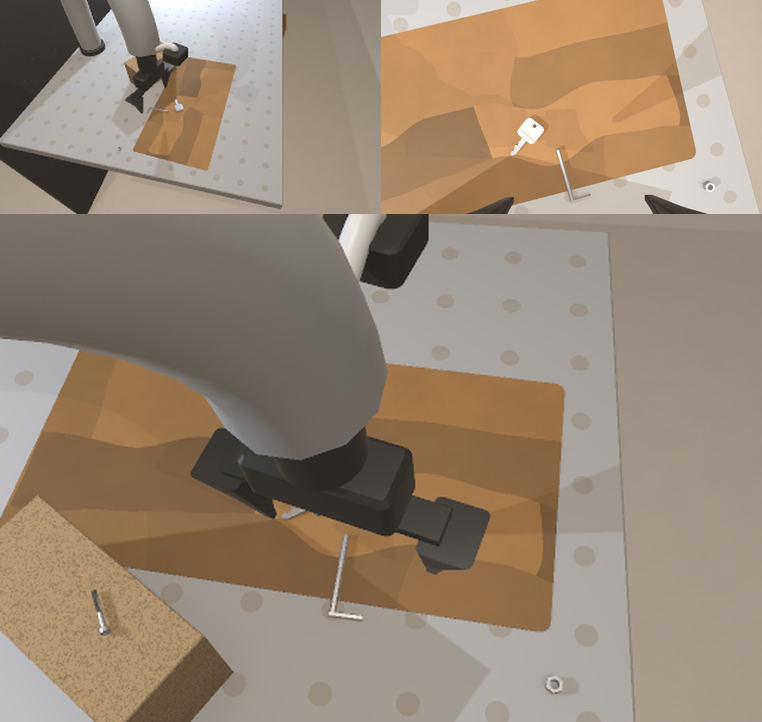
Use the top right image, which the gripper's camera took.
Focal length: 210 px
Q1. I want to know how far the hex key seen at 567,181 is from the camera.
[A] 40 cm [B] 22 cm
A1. B

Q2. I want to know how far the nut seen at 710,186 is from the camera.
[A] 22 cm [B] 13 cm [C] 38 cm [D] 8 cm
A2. A

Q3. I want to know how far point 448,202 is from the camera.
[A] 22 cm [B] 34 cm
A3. A

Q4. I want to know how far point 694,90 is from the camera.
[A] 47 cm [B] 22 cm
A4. B

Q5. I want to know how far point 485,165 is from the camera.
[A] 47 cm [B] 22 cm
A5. B

